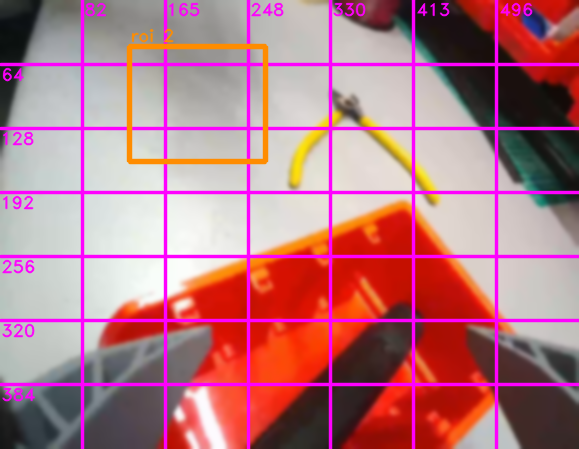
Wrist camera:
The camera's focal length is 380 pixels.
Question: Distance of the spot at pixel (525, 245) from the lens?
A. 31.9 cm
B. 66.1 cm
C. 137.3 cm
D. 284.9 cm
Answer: A. 31.9 cm

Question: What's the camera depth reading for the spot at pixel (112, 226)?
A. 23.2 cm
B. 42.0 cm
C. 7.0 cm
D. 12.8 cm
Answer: A. 23.2 cm

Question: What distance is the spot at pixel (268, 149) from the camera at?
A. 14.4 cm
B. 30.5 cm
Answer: B. 30.5 cm

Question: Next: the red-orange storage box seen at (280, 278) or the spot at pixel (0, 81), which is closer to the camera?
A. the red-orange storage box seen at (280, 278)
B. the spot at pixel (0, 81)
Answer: A. the red-orange storage box seen at (280, 278)

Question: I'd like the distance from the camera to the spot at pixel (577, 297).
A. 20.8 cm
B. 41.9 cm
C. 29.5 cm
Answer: C. 29.5 cm

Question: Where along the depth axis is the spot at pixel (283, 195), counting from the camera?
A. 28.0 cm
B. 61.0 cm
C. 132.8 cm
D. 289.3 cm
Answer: A. 28.0 cm

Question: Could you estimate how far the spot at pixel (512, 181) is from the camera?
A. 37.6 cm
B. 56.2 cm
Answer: A. 37.6 cm

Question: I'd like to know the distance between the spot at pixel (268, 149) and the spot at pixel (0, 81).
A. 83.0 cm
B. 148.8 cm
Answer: B. 148.8 cm

